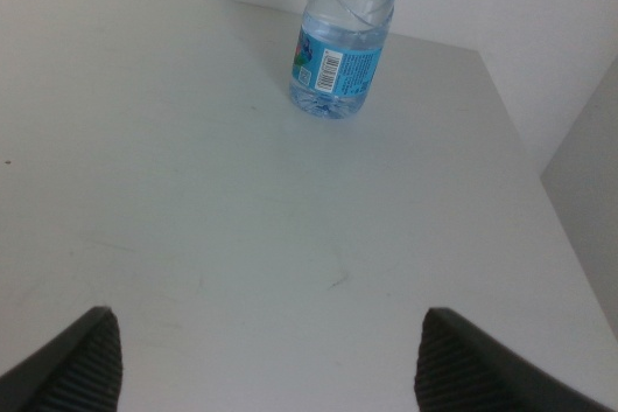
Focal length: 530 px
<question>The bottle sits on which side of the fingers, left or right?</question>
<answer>right</answer>
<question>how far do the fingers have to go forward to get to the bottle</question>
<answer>around 298 mm</answer>
